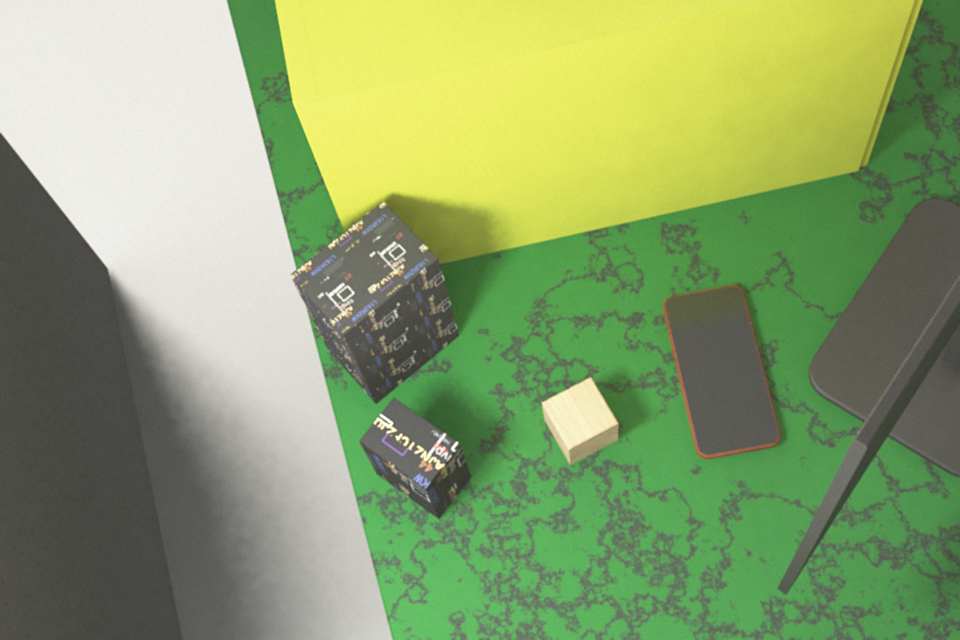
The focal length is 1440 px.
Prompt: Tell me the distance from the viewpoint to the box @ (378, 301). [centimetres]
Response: 111.6cm

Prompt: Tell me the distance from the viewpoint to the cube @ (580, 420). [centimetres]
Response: 119.2cm

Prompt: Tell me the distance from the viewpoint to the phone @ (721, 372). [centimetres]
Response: 123.8cm

